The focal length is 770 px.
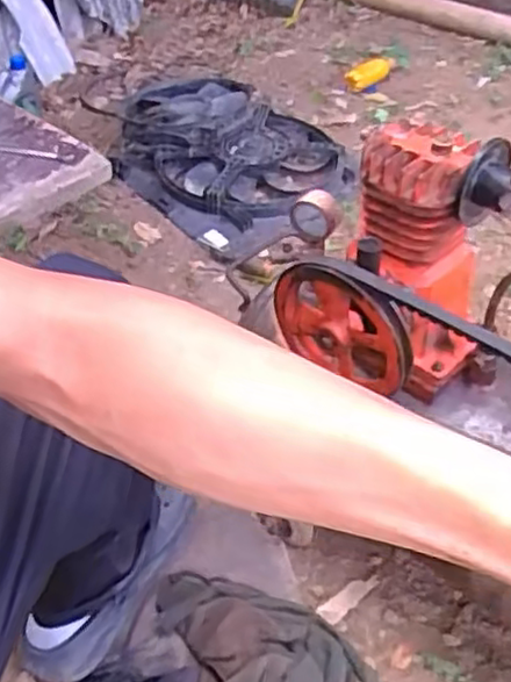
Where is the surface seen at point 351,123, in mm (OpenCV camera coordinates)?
(228, -518, 1821)

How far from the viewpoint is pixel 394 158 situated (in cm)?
70.3

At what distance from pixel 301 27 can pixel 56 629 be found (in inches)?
77.66

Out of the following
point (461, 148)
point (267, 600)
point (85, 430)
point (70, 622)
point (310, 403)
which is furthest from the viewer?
point (267, 600)

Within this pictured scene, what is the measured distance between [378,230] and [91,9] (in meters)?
1.679

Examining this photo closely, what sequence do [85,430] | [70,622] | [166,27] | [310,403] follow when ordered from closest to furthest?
[310,403] < [85,430] < [70,622] < [166,27]

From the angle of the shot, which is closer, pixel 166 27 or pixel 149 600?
pixel 149 600

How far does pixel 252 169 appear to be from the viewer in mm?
1606

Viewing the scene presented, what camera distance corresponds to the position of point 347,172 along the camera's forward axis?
1615mm

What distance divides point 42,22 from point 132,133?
48.9cm

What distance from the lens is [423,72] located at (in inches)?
83.17

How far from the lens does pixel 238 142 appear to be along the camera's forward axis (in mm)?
1619

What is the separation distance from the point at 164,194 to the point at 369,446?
134.1cm

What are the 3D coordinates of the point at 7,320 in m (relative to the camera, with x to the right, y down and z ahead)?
(-0.101, -0.008, 0.308)

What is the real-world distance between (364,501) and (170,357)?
0.093 meters

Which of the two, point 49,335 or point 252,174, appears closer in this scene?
point 49,335

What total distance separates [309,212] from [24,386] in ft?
1.872

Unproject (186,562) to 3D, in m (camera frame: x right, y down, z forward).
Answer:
(-0.088, 0.273, 0.997)

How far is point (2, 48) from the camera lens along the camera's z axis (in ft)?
5.994

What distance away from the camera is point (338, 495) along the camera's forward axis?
304mm

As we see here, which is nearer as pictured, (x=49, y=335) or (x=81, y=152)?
(x=49, y=335)

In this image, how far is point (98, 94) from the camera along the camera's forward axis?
192.8cm

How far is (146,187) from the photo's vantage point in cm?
163.9
